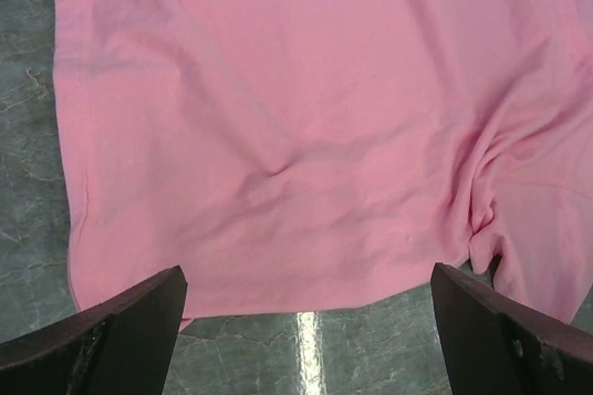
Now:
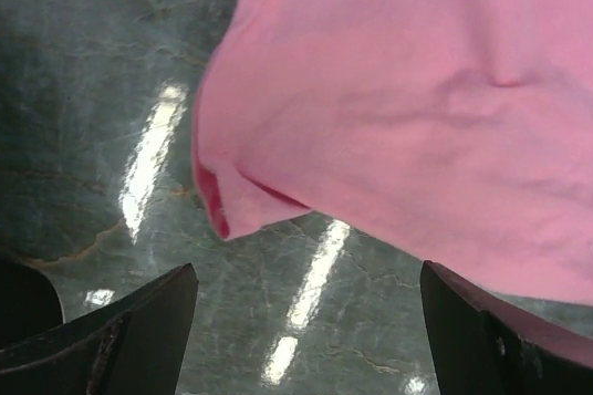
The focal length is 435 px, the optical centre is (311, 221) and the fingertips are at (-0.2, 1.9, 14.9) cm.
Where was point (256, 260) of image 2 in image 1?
[172, 377]
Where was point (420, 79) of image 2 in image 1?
[222, 195]
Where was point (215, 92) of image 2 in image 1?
[81, 275]
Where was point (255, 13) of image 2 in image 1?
[84, 213]
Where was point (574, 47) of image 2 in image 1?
[314, 124]
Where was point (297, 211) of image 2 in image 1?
[182, 325]
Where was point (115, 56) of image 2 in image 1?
[0, 287]
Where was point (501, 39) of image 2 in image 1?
[260, 145]
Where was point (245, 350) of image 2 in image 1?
out of view
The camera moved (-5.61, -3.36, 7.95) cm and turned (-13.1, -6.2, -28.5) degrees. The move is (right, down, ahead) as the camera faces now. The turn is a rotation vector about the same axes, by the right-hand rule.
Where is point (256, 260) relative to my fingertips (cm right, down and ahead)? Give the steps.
Match in image 1: (172, 377)
Lens distortion: small
Corrected for the turn = (172, 377) rotated by (13.1, 6.2, 28.5) degrees = (195, 205)
Disparity in x = 195 - 256 = -61 px
Pixels from centre = 195 - 311 = -116 px
Depth = (focal length * move right - pixels from centre * move ahead) / disparity = (435 * (-5.61) - (-116) * 7.95) / (-61) = (-2440.35 - (-922.2)) / (-61) = -1518.15 / (-61) = 24.9 cm
Right of the camera = (x - centre x) * depth / focal length = (256 - 311) * 24.9 / 435 = -3.1 cm
Down from the camera = (y - centre y) * depth / focal length = (260 - 221) * 24.9 / 435 = 2.2 cm
Offset = (right, down, depth) - fingertips = (-3.1, 2.2, 24.9) - (-0.2, 1.9, 14.9) = (-2.9, 0.3, 10.0) cm
Would closing now pinch that exact spot? no
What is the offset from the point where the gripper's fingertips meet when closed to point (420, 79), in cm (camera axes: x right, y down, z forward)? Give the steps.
Match in image 1: (222, 195)
Lens distortion: small
Corrected for the turn = (222, 195) rotated by (13.1, 6.2, 28.5) degrees = (314, 67)
Disparity in x = 314 - 420 = -106 px
Pixels from centre = 314 - 311 = 3 px
Depth = (focal length * move right - pixels from centre * move ahead) / disparity = (435 * (-5.61) - 3 * 7.95) / (-106) = (-2440.35 - 23.85) / (-106) = -2464.2 / (-106) = 23.2 cm
Right of the camera ~ 5.9 cm
Down from the camera ~ -7.7 cm
Offset = (right, down, depth) - fingertips = (5.9, -7.7, 23.2) - (-0.2, 1.9, 14.9) = (6.1, -9.6, 8.3) cm
Would closing now pinch that exact spot? no
